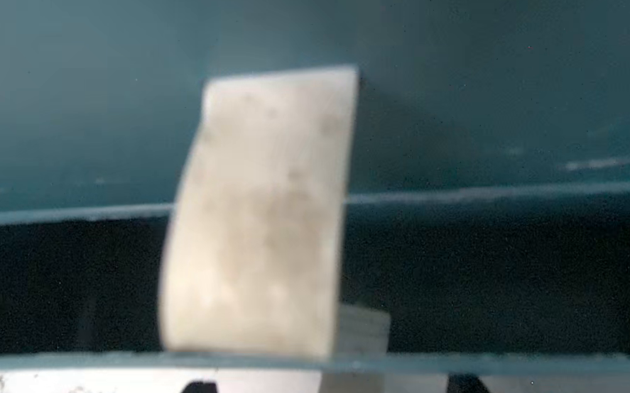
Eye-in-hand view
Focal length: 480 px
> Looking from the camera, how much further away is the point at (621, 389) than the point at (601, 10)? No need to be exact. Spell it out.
nine centimetres
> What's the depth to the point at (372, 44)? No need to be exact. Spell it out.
five centimetres
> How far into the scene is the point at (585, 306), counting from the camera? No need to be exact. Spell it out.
fourteen centimetres
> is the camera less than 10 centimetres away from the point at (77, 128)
yes
